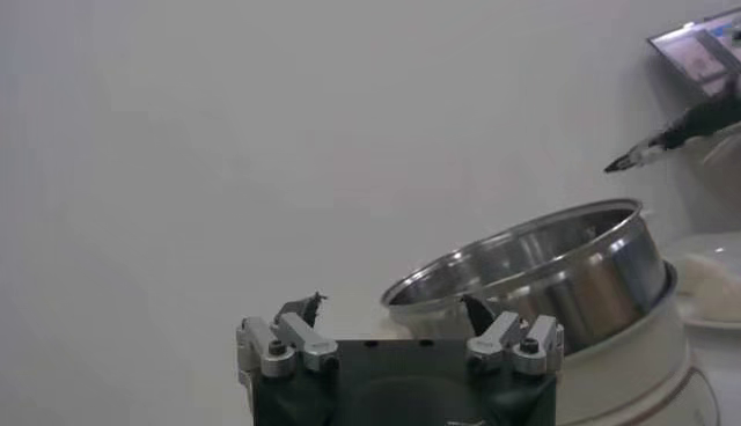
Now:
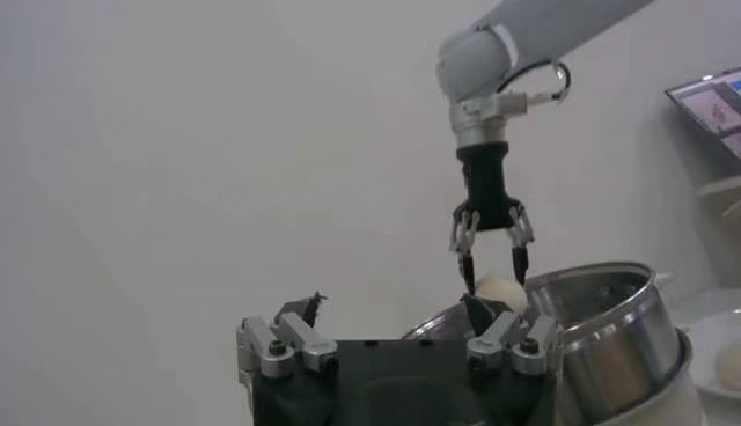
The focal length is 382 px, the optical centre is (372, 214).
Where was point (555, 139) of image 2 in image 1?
[537, 91]
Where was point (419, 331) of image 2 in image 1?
[407, 282]
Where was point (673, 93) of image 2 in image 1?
[655, 41]
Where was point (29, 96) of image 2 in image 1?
out of view
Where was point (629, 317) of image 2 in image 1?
[615, 246]
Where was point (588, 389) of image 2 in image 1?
[575, 318]
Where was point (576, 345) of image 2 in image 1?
[561, 275]
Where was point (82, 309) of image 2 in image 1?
[56, 282]
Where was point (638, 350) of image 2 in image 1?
[624, 277]
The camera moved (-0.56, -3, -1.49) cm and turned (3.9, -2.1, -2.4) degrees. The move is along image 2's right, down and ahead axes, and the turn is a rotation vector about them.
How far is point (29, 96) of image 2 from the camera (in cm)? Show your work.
Match in image 1: out of view, so can't triangulate
Estimated depth ≈ 65.4 cm
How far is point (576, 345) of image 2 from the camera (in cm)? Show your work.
Match in image 1: (561, 275)
Lens distortion: small
Without the rotation = (561, 275) rotated by (-3.9, 2.1, 2.4) degrees = (578, 312)
Disparity in y = 312 − 345 = -33 px
Pixels from centre = 312 − 214 = 98 px
Depth = (focal length × move down − pixels from centre × move ahead) ÷ disparity = (382 × (-3) − 98 × (-1.49)) ÷ (-33) = (-1146 − (-146.02)) ÷ (-33) = -999.98 ÷ (-33) = 30.3 cm
